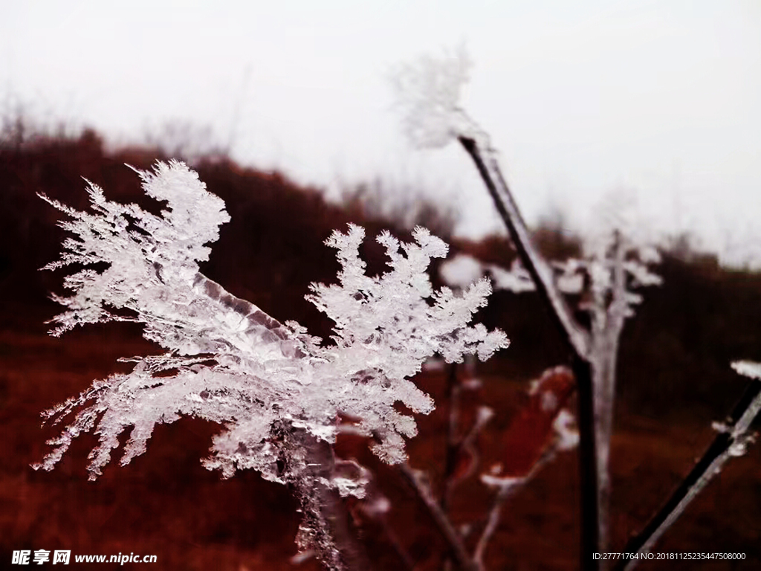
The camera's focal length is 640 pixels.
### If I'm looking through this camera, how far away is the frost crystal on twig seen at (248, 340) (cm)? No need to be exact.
Roughly 7 cm.

